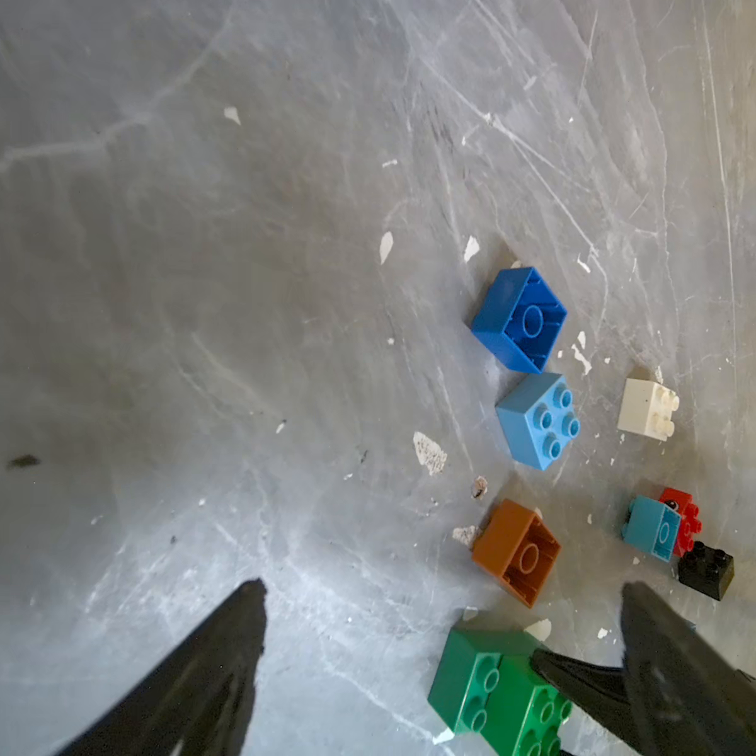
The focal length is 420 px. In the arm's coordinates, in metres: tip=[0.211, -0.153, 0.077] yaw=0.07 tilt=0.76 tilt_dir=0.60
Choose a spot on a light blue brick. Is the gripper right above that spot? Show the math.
Light blue brick: at (536, 413)
Where the gripper would land: (313, 502)
Offset right in the image ≈ 0.096 m
Offset up in the image ≈ 0.020 m
Image right, in the arm's axes = (cos(yaw), sin(yaw)) = (cos(0.07), sin(0.07)) = (0.998, 0.070)
Image up, in the arm's axes = (-sin(yaw), cos(yaw)) = (-0.070, 0.998)
Move = offset right × image right + offset up × image up = 0.096 × (0.998, 0.070) + 0.020 × (-0.070, 0.998) = (0.094, 0.027) m
New position = tip + move = (0.211, -0.153) + (0.094, 0.027) = (0.305, -0.126) m
Length of the move = √(0.094² + 0.027²) = 0.098 m
Lined up (within 0.02 m)? 0.098 ≥ 0.02, so no
